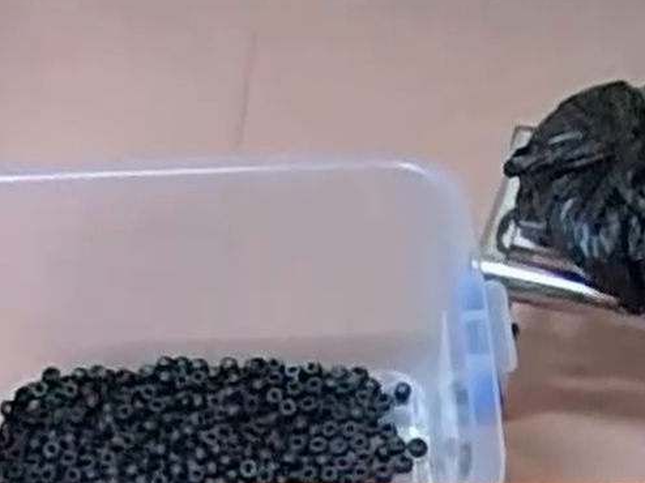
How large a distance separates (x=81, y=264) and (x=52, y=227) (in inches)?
2.11

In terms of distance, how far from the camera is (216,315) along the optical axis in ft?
3.916

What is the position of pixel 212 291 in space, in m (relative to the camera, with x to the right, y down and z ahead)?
(-0.125, 0.057, 1.170)

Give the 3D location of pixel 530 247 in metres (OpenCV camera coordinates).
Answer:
(0.179, 0.005, 0.881)

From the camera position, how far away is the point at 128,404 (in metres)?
0.981

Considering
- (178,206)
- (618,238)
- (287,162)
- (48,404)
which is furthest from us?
(178,206)

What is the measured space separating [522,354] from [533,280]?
9.33 inches

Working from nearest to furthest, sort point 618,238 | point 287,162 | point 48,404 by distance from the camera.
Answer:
point 618,238
point 287,162
point 48,404

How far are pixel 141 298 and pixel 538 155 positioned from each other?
0.527 meters

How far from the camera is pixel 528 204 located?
86.7 cm

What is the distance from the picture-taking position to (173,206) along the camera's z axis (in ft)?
3.589

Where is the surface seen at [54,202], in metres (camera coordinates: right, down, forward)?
(-0.292, -0.042, 1.133)

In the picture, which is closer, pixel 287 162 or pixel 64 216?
pixel 287 162

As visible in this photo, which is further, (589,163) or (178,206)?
(178,206)

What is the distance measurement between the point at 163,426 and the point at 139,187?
0.870 feet

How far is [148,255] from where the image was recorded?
1.152 m

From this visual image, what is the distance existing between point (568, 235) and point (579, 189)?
2.22 inches

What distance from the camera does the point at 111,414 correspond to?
97.7cm

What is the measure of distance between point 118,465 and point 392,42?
0.453 m

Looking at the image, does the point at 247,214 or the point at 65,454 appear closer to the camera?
the point at 65,454

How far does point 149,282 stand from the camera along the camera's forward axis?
3.829 ft

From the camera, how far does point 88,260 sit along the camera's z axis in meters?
1.163

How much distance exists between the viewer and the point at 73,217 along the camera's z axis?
1.137 metres
